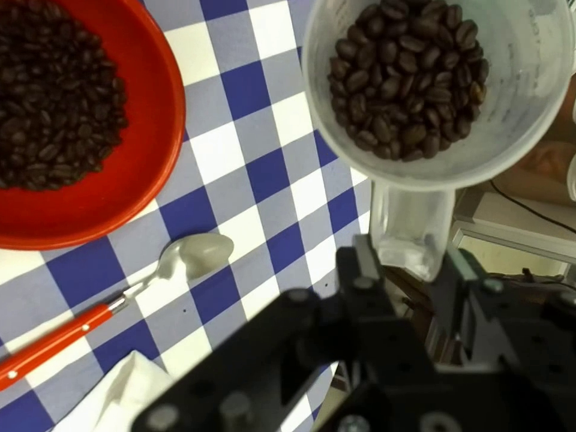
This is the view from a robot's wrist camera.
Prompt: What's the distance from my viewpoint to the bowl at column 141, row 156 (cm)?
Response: 30.4 cm or so.

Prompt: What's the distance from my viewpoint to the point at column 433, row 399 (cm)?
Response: 7.5 cm or so.

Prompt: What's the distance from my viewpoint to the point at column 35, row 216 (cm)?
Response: 27.7 cm or so.

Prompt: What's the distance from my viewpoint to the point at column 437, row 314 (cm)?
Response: 15.4 cm or so.

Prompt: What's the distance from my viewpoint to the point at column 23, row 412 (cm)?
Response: 31.9 cm or so.

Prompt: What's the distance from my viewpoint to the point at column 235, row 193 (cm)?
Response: 39.3 cm or so.

